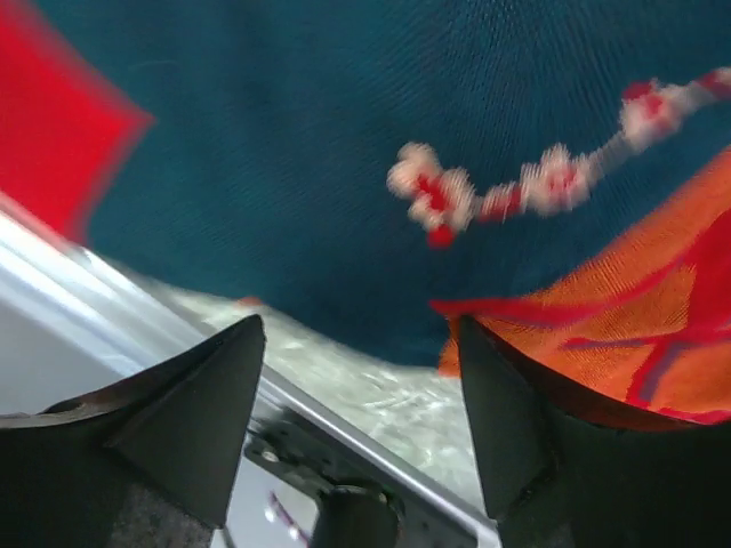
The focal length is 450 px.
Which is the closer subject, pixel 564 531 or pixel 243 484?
pixel 564 531

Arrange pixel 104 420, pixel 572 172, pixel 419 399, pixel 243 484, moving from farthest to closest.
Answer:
pixel 243 484 → pixel 419 399 → pixel 572 172 → pixel 104 420

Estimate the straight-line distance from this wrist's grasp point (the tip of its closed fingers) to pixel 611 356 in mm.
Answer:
113

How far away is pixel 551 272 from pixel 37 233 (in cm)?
29.6

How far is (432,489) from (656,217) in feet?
0.883

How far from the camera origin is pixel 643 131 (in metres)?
0.141

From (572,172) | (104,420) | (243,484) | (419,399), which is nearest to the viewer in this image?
(104,420)

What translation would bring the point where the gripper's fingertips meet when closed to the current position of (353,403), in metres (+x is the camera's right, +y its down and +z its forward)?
(-0.009, 0.071, 0.155)

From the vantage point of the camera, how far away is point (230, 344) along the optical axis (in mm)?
116

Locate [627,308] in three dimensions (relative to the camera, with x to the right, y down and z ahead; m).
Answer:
(0.098, 0.014, 0.173)

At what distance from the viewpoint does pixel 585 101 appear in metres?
0.139

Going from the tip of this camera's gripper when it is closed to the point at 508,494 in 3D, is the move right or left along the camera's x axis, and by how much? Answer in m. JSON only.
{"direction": "right", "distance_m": 0.032}

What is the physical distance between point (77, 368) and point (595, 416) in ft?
1.270

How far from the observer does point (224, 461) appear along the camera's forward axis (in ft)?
0.367

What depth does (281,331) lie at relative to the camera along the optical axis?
0.921 feet

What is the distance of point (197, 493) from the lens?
3.73 inches

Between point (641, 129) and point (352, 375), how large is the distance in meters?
0.211

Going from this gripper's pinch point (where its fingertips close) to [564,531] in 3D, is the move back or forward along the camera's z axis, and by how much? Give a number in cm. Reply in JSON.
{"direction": "back", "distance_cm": 7.9}

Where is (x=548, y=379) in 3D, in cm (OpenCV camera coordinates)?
(3.6, 2.2, 9.2)

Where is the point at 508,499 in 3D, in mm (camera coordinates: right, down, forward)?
(27, 46, 90)

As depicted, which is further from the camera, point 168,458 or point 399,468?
point 399,468

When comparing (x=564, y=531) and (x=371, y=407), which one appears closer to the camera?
(x=564, y=531)

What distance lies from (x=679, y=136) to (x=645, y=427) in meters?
0.117

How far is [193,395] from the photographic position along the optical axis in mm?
93

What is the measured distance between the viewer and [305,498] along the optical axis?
39.1 cm

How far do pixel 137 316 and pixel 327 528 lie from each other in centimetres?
19.6

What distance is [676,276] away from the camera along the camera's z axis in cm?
16.5
